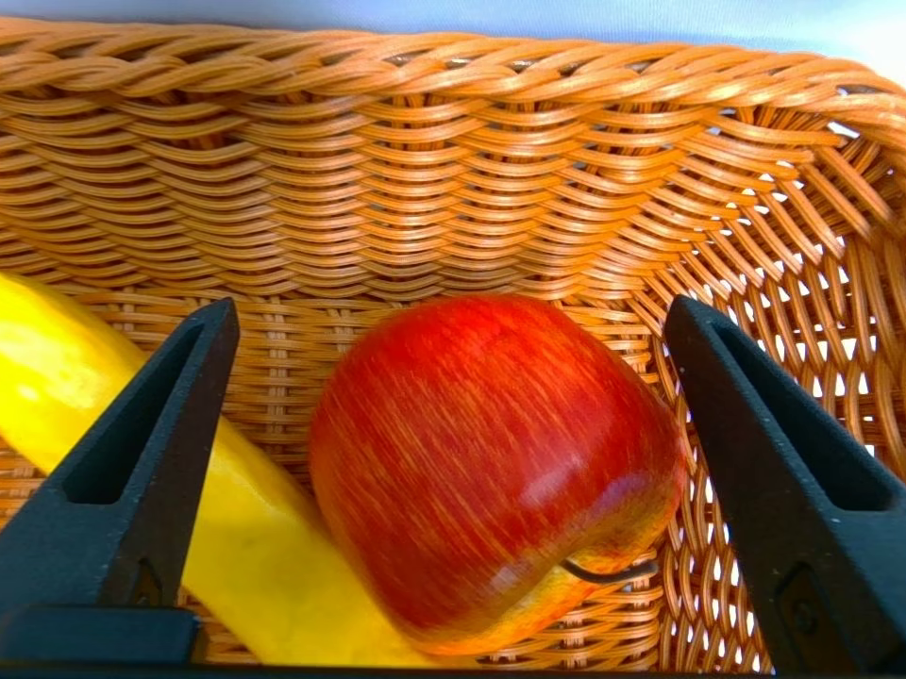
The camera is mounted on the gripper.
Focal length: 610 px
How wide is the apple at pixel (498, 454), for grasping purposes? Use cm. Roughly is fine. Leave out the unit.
7
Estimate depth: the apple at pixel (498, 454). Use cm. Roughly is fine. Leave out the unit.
12
